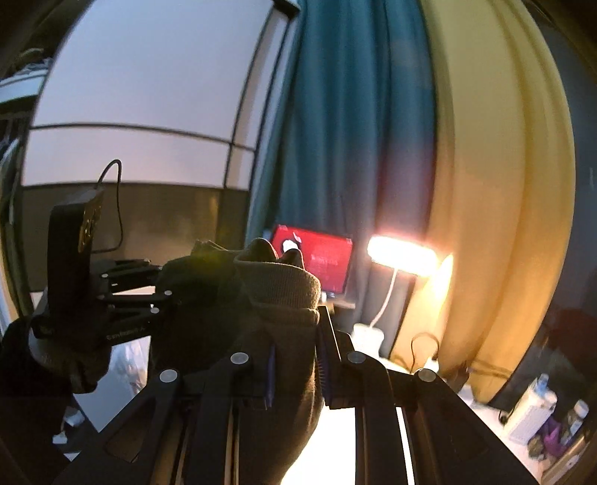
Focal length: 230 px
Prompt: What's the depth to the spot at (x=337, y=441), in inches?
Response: 12.1

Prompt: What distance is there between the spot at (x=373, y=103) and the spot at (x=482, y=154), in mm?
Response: 287

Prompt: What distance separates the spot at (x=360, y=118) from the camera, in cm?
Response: 51.0

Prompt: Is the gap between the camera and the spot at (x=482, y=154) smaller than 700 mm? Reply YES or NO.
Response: YES

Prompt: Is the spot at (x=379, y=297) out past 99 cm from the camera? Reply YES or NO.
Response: NO

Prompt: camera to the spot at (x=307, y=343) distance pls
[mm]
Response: 89

